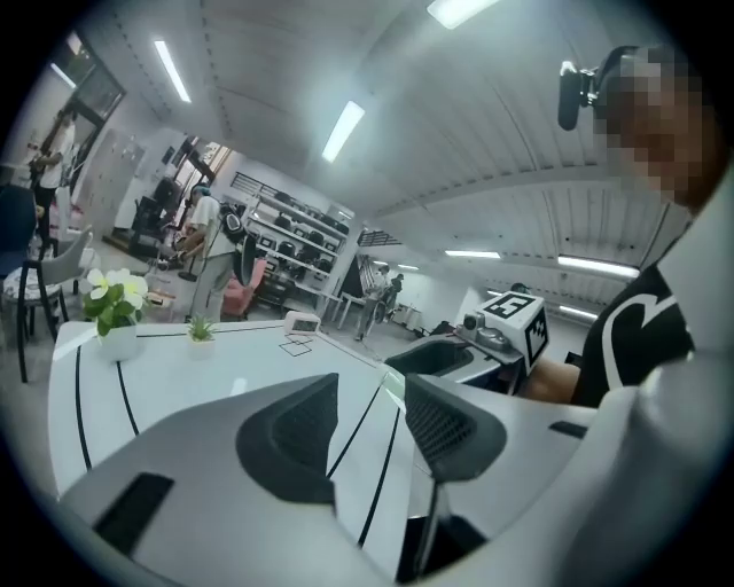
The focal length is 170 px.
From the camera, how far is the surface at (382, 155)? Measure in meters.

2.07 m.

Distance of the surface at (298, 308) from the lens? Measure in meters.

3.31 m.

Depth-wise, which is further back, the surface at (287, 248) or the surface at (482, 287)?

The surface at (482, 287).

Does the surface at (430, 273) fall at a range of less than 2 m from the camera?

No.

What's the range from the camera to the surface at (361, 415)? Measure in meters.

0.34 m.

